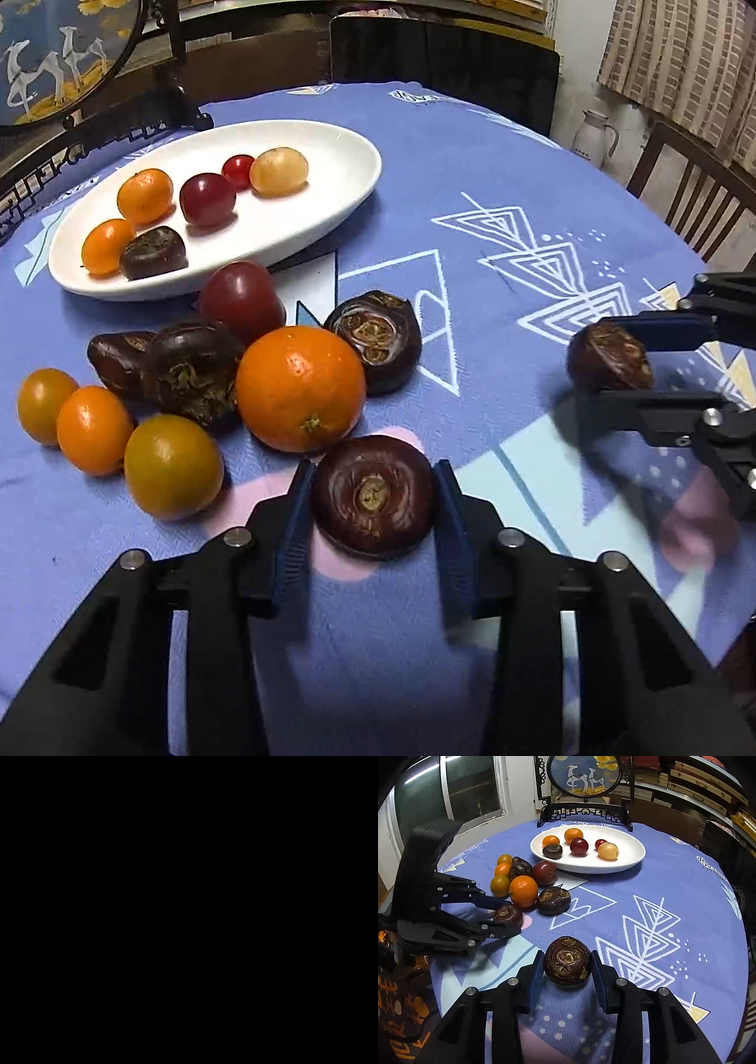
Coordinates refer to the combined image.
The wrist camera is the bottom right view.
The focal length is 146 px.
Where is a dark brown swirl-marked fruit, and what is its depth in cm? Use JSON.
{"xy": [567, 963], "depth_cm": 10.3}
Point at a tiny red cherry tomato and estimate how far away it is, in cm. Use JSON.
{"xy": [600, 842], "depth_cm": 28.4}
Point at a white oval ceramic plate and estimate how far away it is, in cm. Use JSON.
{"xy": [635, 850], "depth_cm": 28.4}
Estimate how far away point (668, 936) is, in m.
0.158
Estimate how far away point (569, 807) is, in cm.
49.6
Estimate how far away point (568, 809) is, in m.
0.502
